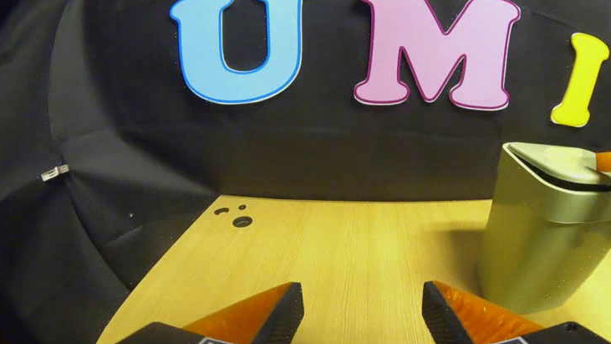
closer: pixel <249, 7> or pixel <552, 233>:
Pixel <552, 233>
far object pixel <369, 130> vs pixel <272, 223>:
Pixel <272, 223>
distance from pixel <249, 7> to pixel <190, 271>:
0.611 metres
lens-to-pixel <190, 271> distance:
0.506 metres
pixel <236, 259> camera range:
0.546 metres
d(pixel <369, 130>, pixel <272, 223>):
0.361 metres
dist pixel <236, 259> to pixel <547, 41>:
0.871 metres
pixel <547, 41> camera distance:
0.324 metres
